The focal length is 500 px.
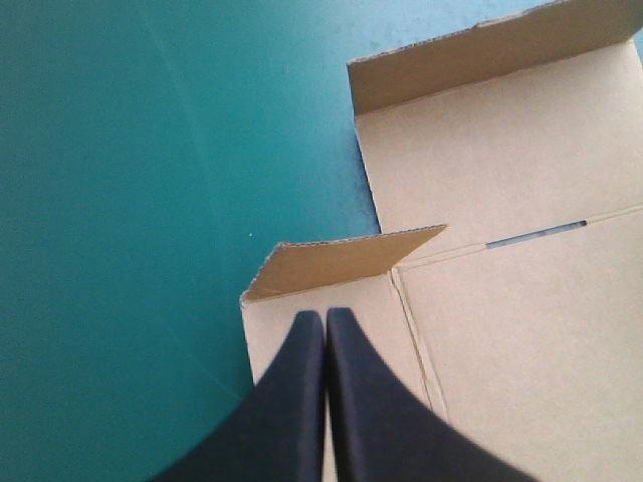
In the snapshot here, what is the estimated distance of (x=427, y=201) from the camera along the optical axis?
12.66 inches

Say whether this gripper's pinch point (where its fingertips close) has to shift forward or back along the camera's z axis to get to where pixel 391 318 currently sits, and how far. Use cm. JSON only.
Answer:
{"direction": "forward", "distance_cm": 19.2}

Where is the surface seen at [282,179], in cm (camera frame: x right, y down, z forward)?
(-2.4, -2.6, 34.3)

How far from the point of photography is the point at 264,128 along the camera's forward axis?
0.352 m

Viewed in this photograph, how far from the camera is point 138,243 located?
1.159 feet

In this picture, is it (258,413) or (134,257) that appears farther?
(134,257)

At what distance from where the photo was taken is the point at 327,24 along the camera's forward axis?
1.174ft

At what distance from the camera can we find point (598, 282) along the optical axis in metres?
0.295

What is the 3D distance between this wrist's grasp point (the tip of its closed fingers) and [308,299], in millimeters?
181

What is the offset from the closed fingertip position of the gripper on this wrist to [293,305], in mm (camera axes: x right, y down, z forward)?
(-16, 22, 176)

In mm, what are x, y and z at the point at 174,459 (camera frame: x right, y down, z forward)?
(-92, 156, 322)

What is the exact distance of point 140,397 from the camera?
0.333 meters

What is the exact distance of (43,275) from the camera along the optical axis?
362mm

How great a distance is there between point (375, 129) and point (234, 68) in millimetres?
115

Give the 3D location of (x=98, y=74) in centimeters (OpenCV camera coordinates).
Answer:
(-16.7, -10.8, 38.3)

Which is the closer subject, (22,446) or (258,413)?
(258,413)

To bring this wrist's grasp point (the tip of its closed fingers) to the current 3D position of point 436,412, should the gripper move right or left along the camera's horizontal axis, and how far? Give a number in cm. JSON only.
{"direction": "right", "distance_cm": 6.9}

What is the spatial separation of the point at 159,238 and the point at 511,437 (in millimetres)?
257

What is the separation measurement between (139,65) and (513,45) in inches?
10.40

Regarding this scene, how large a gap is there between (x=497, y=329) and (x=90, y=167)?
0.995ft

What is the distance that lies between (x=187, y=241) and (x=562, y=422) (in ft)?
0.846

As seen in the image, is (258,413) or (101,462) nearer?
(258,413)

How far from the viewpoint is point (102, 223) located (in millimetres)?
361

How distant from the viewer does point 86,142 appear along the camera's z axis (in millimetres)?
375
